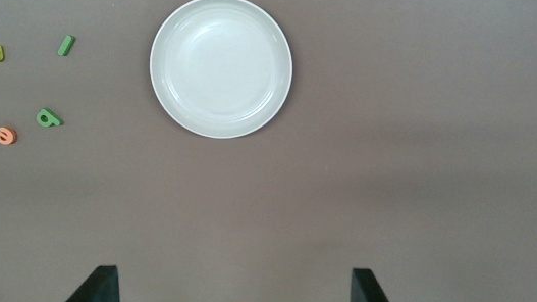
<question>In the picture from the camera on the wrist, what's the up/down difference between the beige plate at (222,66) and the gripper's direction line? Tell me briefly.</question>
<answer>Shift 0.108 metres up to line up.</answer>
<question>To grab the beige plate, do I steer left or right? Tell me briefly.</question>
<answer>Left.</answer>
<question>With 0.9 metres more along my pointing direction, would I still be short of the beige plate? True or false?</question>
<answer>False.</answer>
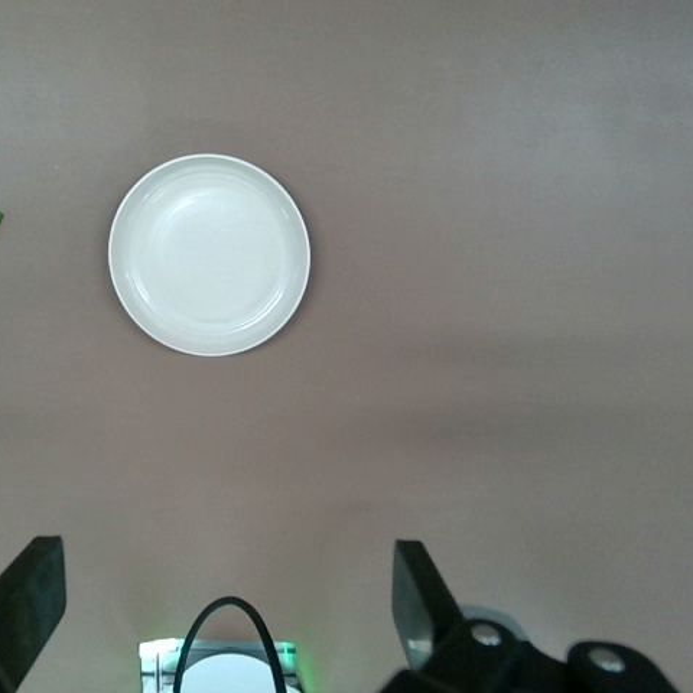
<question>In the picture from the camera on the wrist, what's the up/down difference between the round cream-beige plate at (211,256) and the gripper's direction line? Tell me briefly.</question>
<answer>Shift 0.106 metres up to line up.</answer>
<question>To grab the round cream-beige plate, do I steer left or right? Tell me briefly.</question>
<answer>Left.</answer>
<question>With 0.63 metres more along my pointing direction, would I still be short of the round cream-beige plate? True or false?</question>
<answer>False.</answer>
